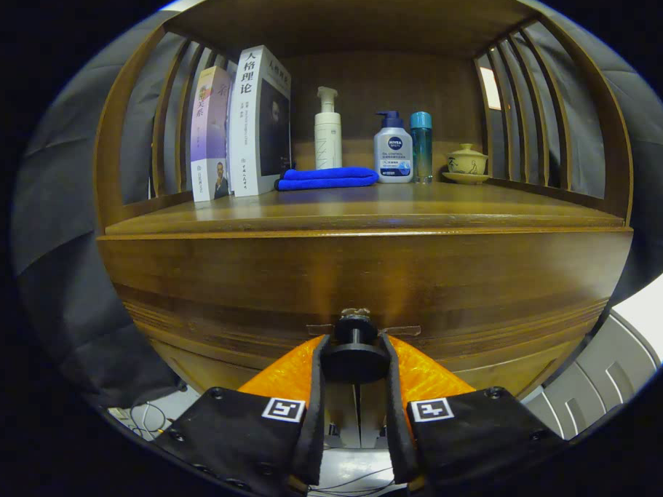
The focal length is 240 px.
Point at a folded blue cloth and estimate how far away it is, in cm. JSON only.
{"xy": [327, 178], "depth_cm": 31.0}
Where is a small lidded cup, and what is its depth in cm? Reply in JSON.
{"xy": [467, 164], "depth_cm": 36.4}
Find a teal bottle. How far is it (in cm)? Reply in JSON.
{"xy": [421, 143], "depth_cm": 34.7}
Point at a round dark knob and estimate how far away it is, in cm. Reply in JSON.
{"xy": [354, 359], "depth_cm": 11.1}
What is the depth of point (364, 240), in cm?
13.5
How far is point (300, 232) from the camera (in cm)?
13.6
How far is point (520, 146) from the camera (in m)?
0.296
